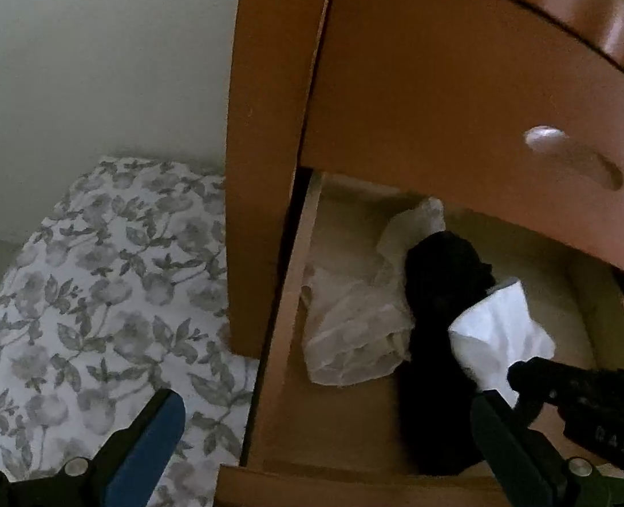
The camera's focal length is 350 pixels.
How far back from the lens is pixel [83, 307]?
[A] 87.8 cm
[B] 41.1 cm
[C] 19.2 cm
B
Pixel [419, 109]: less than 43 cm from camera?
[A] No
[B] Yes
B
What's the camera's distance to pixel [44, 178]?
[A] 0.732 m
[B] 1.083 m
A
